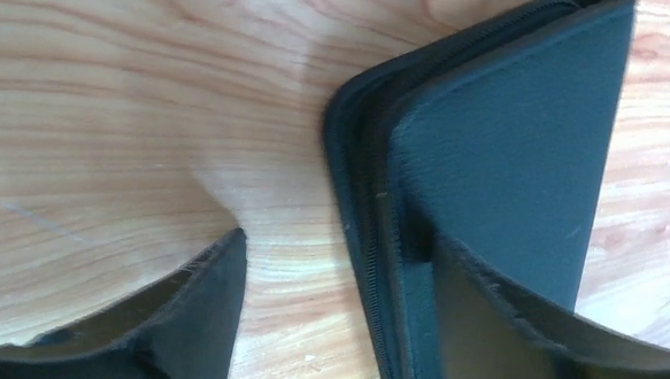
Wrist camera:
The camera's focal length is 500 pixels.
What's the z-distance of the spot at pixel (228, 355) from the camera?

Depth: 132mm.

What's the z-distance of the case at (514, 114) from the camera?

Depth: 154mm.

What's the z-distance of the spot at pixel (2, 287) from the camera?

Depth: 126mm.

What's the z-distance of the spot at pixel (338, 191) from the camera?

Depth: 158mm.

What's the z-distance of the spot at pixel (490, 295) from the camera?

Depth: 98mm.

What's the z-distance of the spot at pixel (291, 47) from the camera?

Depth: 130mm.

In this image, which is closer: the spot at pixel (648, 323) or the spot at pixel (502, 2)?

Looks like the spot at pixel (502, 2).

